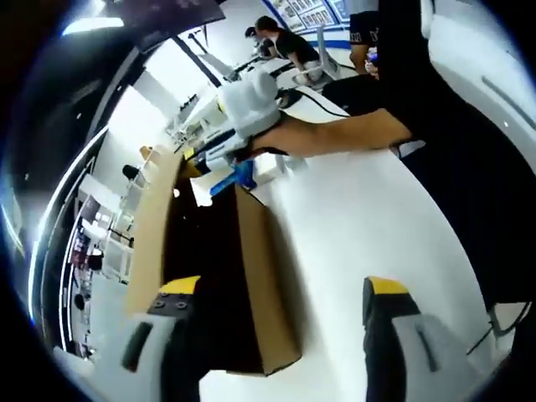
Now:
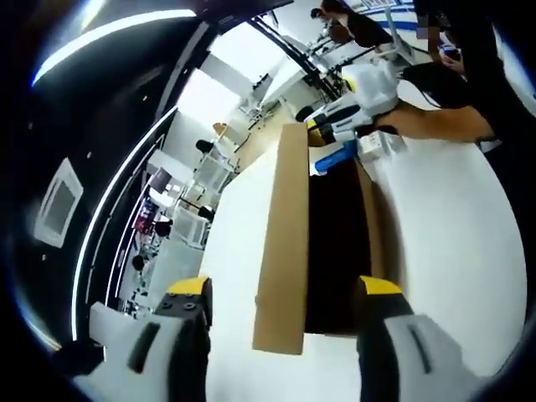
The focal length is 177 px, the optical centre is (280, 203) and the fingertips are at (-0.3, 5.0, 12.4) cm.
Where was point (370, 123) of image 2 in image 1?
[244, 146]
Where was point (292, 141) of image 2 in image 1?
[163, 173]
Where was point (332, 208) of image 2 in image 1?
[213, 238]
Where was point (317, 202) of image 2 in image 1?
[196, 232]
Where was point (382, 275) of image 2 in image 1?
[278, 302]
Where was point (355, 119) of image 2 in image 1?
[227, 144]
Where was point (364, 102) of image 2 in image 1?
[234, 124]
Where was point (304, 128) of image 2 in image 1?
[178, 158]
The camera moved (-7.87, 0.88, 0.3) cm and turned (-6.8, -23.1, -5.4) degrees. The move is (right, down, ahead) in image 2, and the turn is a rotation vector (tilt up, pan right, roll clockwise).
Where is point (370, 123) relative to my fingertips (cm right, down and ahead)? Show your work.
Same point in image 1: (244, 146)
Lens distortion: too large to triangulate
Depth ~ 22.0 cm
Right of the camera ~ 13.6 cm
Down from the camera ~ -12.0 cm
Offset = (right, down, depth) - fingertips = (13.6, -12.0, 22.0) - (-0.3, 5.0, 12.4) = (13.9, -17.0, 9.6) cm
Is that point where the fingertips would close? no
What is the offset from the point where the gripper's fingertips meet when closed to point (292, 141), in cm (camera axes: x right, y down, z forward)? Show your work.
Same point in image 1: (163, 173)
Lens distortion: too large to triangulate
Depth ~ 24.3 cm
Right of the camera ~ 1.8 cm
Down from the camera ~ -8.9 cm
Offset = (right, down, depth) - fingertips = (1.8, -8.9, 24.3) - (-0.3, 5.0, 12.4) = (2.1, -13.9, 11.9) cm
Is that point where the fingertips would close? no
